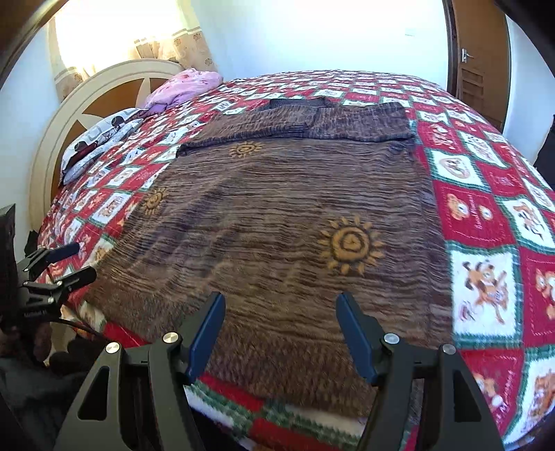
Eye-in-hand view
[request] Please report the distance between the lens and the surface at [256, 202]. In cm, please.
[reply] 22.1
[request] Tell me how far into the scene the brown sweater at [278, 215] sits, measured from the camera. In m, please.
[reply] 0.203
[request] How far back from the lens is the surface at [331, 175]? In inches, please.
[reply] 9.0
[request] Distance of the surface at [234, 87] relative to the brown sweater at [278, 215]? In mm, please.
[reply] 1186
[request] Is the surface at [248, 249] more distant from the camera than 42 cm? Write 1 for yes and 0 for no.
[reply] 0
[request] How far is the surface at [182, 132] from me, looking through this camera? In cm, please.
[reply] 51.5
